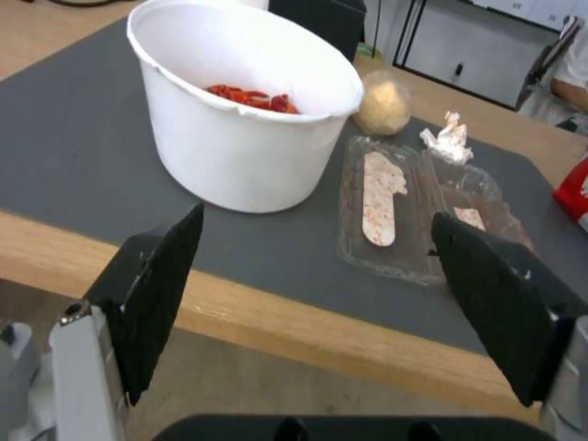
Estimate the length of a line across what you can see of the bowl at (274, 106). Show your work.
Actual size: about 18.6 cm
Edges: (148, 106), (358, 106)
Size in pixels = 358 - 148 = 210 px
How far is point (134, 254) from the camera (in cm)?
8.7
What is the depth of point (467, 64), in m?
3.11
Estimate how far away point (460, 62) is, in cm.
312.0
